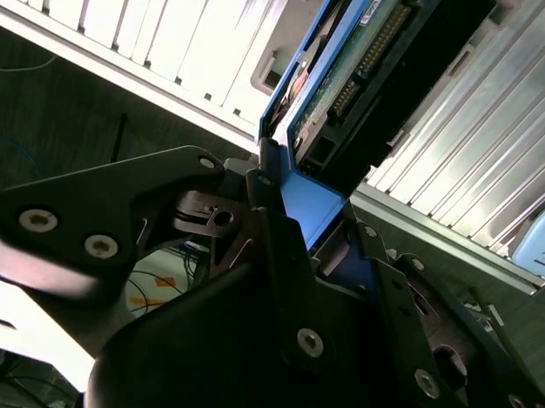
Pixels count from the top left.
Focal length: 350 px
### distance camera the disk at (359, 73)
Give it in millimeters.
118 millimeters

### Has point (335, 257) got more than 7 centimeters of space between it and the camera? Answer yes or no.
Yes

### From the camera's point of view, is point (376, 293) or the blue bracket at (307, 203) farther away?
The blue bracket at (307, 203)

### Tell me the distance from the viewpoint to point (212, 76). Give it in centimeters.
41.7 centimeters

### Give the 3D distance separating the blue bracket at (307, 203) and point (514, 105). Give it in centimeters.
42.6 centimeters

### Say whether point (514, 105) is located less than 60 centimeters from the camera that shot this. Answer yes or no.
Yes

